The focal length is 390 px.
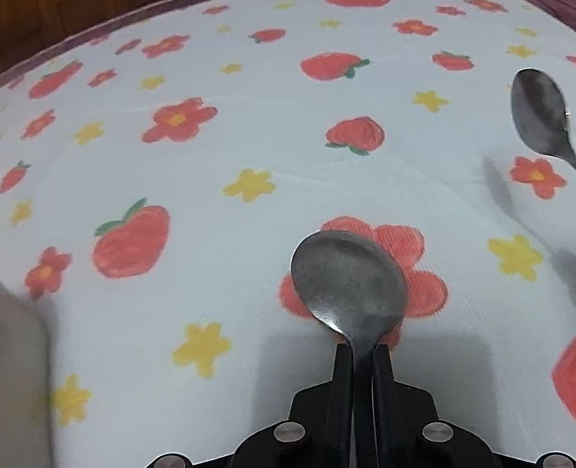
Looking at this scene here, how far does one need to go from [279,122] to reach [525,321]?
0.19 meters

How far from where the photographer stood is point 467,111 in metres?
0.23

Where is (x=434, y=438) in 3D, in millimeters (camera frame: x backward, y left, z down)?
(-71, -30, 44)

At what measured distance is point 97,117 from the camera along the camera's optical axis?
0.980 ft

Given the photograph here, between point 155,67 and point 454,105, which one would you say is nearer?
point 454,105

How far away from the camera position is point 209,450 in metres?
0.13

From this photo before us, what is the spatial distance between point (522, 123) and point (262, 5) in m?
0.39

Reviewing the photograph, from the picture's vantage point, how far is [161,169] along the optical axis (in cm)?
23.3

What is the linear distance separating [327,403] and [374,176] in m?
0.14

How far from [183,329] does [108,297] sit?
0.162ft

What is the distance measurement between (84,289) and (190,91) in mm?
179

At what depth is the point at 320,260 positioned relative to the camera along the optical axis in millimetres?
146

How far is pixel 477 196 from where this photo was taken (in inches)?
7.29

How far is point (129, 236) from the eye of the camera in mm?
203

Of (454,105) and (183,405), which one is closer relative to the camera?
(183,405)

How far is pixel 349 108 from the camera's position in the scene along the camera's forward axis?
245 mm

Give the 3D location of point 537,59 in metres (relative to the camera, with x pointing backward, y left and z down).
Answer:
(-0.281, -0.223, -0.171)

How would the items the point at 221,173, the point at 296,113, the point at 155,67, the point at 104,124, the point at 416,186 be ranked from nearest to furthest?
the point at 416,186
the point at 221,173
the point at 296,113
the point at 104,124
the point at 155,67

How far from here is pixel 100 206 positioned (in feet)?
0.73

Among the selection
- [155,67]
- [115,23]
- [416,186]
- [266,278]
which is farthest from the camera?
[115,23]

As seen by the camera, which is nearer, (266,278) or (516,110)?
(516,110)

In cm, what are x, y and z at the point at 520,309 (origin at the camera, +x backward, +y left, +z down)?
(-14.3, -9.9, 3.2)

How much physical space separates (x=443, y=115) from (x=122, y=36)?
0.43 metres
